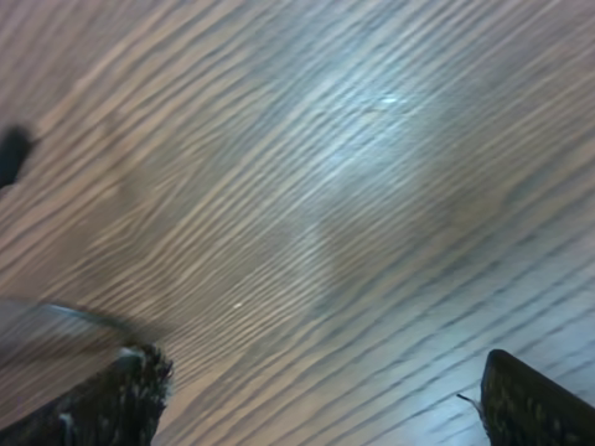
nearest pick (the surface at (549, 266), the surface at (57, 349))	the surface at (549, 266)
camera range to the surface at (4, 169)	9 inches
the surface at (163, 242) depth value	9 inches
